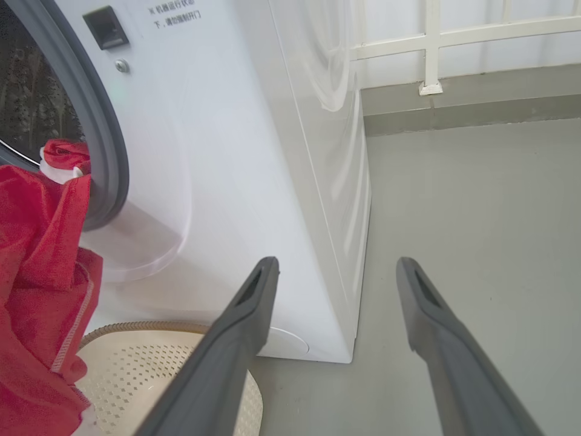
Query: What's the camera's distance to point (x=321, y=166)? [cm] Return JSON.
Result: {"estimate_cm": 29.8}
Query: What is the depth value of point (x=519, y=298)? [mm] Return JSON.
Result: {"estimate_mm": 427}
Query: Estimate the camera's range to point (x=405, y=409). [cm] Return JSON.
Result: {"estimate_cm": 36.4}
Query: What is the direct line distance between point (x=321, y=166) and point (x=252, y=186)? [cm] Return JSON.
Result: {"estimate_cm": 9.2}
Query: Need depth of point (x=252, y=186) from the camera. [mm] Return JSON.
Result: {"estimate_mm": 234}
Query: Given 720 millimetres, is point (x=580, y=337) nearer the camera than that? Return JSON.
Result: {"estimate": true}
